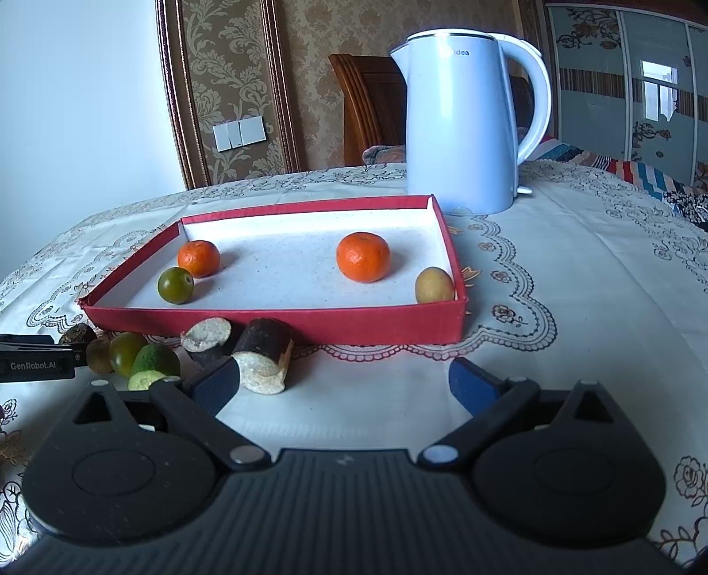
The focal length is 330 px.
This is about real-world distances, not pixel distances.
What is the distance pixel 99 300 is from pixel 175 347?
12.3 cm

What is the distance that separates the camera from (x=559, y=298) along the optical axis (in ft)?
0.702

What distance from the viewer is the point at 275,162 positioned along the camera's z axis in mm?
1099

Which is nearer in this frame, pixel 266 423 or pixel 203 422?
pixel 203 422

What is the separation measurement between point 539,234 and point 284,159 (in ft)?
3.229

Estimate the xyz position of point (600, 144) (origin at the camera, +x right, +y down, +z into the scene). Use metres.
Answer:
(2.574, -1.344, 2.328)

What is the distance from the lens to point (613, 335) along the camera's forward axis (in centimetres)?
17.0

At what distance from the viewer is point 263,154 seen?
3.479 ft

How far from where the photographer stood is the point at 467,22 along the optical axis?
4.711 feet

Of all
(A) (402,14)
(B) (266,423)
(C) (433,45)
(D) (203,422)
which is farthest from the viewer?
(A) (402,14)

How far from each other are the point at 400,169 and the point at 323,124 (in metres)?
0.746

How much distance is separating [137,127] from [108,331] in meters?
0.896

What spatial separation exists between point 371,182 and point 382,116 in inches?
32.62

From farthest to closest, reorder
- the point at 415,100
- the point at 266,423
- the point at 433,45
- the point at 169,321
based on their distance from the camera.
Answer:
the point at 415,100 > the point at 433,45 > the point at 169,321 > the point at 266,423

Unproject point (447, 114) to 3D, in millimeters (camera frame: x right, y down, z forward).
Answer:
(122, -194, 339)

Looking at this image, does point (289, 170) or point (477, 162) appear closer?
point (477, 162)

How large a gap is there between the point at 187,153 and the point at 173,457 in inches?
41.43

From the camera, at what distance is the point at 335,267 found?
291mm

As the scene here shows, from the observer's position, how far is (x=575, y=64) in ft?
7.038

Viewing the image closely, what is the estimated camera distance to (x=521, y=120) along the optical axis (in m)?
1.829

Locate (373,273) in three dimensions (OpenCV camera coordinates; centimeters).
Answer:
(2.3, -0.5, 25.0)

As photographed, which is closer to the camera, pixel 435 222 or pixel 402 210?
pixel 435 222

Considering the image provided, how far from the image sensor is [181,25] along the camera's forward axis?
2.322ft
